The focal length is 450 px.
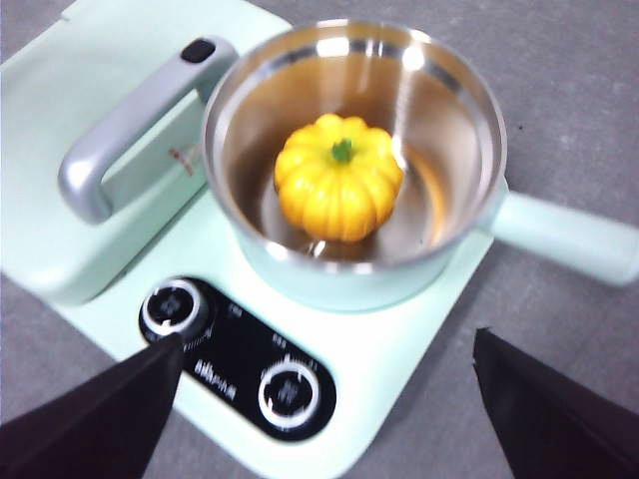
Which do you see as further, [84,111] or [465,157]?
[84,111]

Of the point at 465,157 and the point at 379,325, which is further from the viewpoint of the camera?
the point at 379,325

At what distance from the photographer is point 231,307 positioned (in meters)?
0.282

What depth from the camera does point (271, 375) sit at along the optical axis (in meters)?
0.248

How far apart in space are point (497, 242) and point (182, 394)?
10.17 inches

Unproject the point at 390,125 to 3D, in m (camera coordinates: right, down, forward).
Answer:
(0.041, -0.073, 0.291)

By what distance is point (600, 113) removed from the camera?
1.362 ft

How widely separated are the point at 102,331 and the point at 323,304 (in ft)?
0.448

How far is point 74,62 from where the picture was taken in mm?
325

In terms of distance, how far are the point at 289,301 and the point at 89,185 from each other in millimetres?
133

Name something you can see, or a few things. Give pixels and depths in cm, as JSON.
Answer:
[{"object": "desk", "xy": [579, 99], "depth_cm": 42.2}, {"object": "curved grey handle", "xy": [130, 129], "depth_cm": 25.3}, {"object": "green stem", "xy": [342, 151], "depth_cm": 26.0}]

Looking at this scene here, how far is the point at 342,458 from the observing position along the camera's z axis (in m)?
0.248

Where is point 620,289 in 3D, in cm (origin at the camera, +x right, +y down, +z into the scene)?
(22.5, 4.0, 34.7)

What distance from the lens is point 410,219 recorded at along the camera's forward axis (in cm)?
28.9

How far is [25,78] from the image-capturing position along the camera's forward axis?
0.320 metres

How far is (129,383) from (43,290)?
20.8 centimetres

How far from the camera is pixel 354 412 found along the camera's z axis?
10.15 inches

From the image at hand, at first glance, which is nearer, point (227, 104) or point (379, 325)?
point (227, 104)
